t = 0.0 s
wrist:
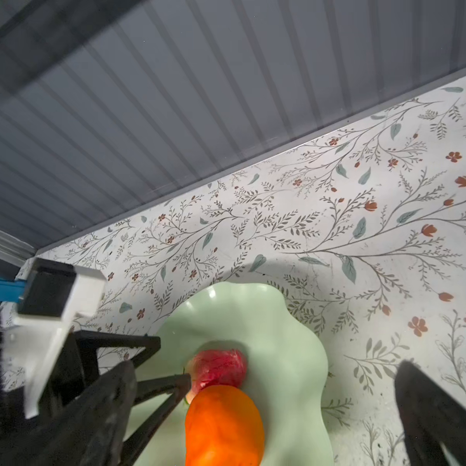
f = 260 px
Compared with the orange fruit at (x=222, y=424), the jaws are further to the right in the image.
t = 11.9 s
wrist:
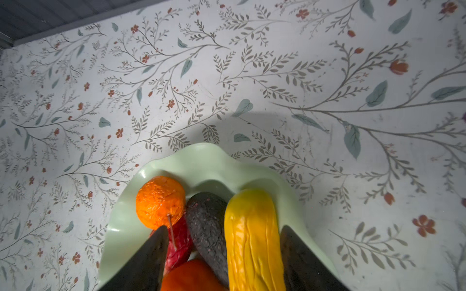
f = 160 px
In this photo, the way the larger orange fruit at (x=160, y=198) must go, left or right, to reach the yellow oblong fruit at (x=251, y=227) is right.
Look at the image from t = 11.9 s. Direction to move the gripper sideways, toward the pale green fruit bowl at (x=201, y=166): left.
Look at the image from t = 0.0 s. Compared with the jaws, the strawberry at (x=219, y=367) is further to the left in the image.
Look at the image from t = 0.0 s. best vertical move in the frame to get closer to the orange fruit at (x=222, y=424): down
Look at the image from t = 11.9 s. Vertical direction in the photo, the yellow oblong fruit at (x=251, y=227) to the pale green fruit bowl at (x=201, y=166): up.
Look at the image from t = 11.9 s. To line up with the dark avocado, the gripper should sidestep left.
